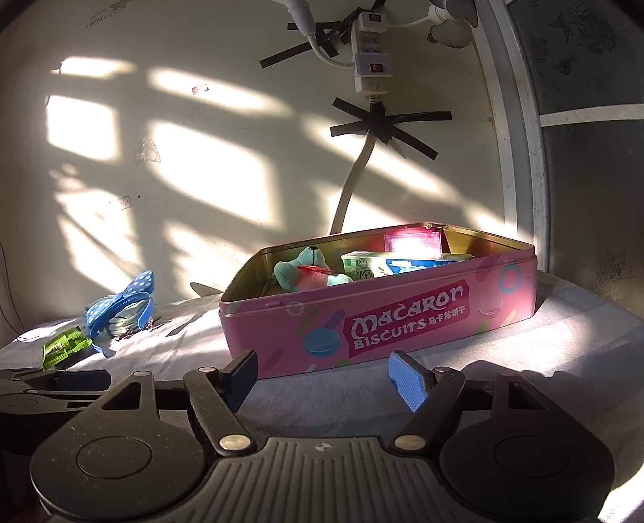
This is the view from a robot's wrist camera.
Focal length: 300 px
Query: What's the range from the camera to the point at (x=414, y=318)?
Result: About 9.2 in.
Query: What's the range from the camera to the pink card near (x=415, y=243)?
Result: About 16.3 in.
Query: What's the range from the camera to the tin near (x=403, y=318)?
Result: About 9.1 in.
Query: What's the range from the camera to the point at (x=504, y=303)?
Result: About 9.4 in.
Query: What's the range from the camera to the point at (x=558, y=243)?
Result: About 17.2 in.
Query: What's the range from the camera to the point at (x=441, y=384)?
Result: About 3.3 in.
